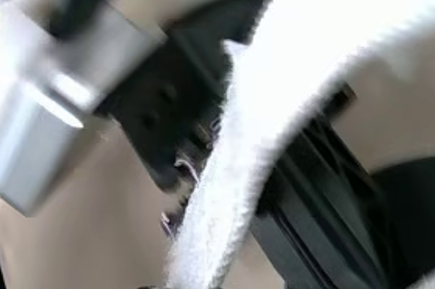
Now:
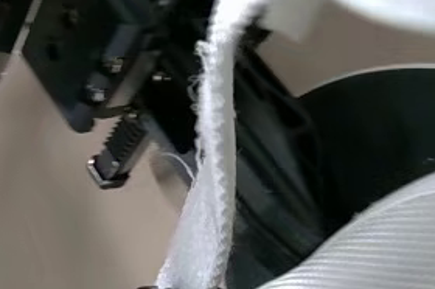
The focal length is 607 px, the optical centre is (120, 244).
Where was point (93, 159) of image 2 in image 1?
[168, 216]
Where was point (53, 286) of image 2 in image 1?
out of view
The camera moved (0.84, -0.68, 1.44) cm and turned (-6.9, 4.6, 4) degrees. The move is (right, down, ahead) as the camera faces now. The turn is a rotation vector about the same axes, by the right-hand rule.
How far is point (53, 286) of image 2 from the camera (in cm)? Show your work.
Same point in image 1: out of view, so can't triangulate
Depth by eye: about 25.3 cm
